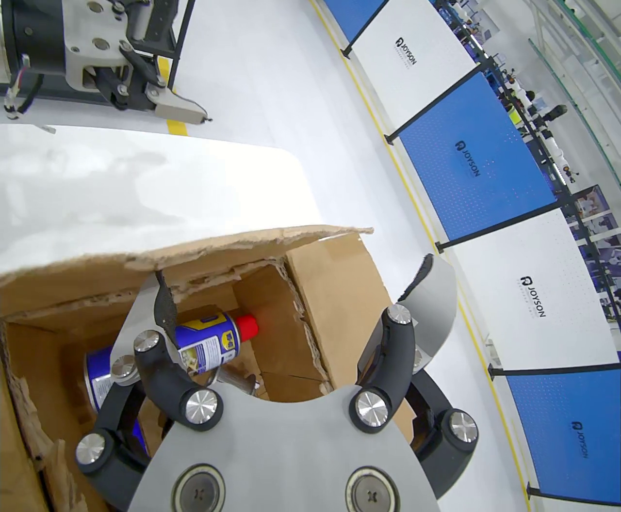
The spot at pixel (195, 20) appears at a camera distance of 157.8 cm.
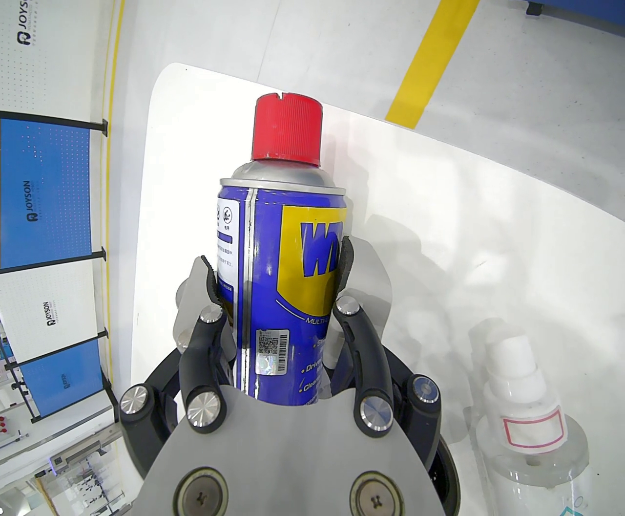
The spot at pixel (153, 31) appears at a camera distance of 133.7 cm.
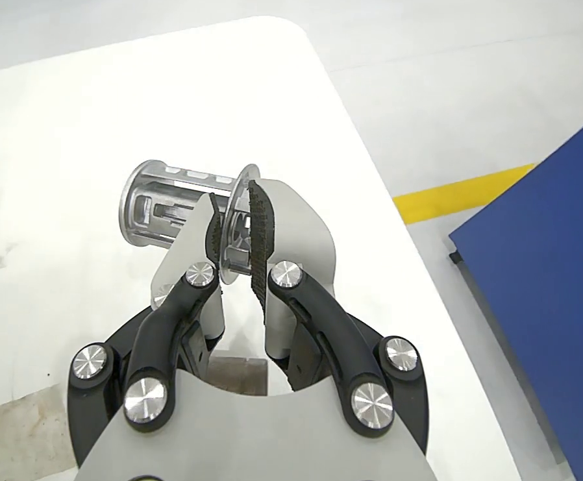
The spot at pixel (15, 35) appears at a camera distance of 123.4 cm.
